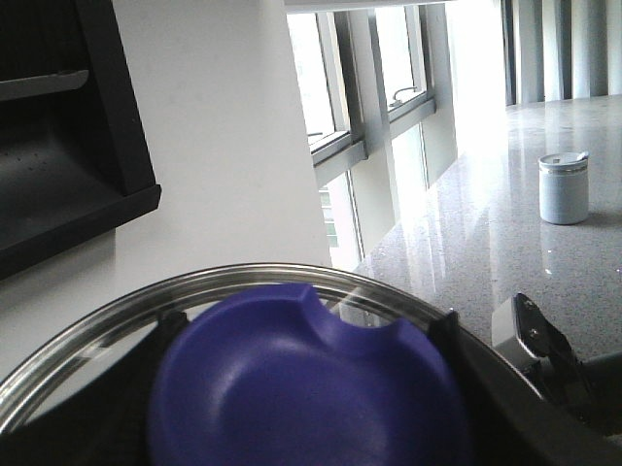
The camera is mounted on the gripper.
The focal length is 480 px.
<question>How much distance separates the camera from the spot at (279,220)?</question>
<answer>That's 714 mm.</answer>
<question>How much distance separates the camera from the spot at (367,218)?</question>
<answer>That's 1850 mm.</answer>
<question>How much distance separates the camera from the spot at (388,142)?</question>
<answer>That's 1731 mm.</answer>
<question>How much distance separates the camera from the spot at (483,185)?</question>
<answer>That's 1265 mm.</answer>
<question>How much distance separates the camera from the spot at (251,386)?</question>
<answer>That's 89 mm.</answer>
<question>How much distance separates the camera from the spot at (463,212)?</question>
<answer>That's 1111 mm.</answer>
